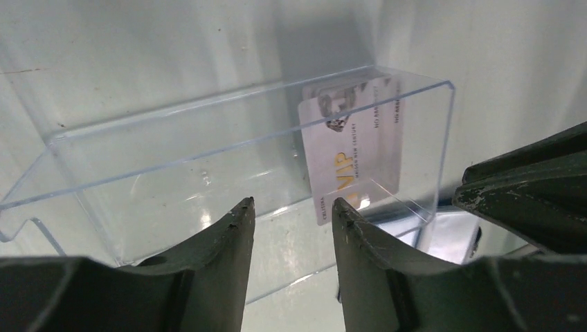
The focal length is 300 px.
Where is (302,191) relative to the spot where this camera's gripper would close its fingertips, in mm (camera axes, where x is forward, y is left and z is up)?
(72, -6, 1)

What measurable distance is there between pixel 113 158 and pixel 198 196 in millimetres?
52

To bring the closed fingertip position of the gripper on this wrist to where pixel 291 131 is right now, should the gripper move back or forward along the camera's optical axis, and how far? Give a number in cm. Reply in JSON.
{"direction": "forward", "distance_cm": 4.4}

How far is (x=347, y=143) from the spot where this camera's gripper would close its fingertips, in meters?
0.056

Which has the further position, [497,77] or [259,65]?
[497,77]

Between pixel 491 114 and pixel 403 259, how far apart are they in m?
0.265

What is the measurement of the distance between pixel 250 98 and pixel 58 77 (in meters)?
0.091

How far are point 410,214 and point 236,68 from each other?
210 millimetres

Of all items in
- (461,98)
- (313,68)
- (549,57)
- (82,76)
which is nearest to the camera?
(82,76)

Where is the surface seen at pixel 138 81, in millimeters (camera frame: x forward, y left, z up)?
(148, 79, 42)

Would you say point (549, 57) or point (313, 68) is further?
point (549, 57)

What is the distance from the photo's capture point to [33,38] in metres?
0.125

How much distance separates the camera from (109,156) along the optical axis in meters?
0.157

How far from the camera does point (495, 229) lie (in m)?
0.376

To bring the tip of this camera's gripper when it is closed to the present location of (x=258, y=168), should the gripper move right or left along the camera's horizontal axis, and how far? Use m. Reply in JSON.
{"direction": "left", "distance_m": 0.023}

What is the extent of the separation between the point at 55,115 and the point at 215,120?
7.5 centimetres

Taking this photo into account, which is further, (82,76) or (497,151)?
(497,151)

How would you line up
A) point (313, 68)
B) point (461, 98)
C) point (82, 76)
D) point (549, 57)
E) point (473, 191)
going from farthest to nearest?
point (549, 57) → point (461, 98) → point (313, 68) → point (473, 191) → point (82, 76)

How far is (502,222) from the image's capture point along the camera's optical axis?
156 mm

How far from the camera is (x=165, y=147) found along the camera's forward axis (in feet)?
0.548

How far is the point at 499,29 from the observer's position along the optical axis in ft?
0.761

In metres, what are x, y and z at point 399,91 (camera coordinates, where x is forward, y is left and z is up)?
(0.180, -0.062, 0.045)

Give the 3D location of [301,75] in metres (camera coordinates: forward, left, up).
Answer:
(0.182, -0.004, 0.056)

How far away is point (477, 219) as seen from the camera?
30.6cm

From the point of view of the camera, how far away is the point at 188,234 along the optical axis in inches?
7.79

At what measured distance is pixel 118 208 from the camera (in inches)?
6.73

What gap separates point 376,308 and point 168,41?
0.147 metres
